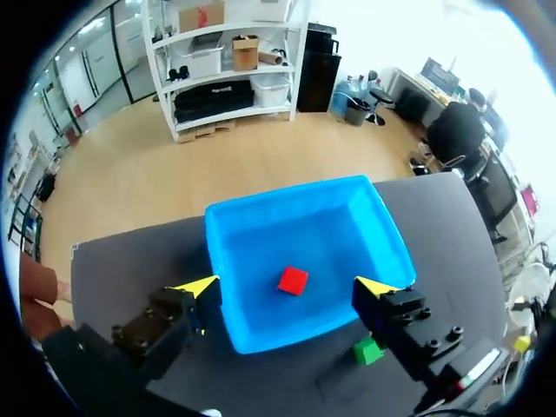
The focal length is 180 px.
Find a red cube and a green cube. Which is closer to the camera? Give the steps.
Red cube: pixel (294, 281), depth ≈ 20.6 cm
Green cube: pixel (367, 351), depth ≈ 16.7 cm
Compare the depths: 16.7 < 20.6
Closer to the camera: green cube
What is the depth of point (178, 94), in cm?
116.2
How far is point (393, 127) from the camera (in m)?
1.805
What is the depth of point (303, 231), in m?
0.271
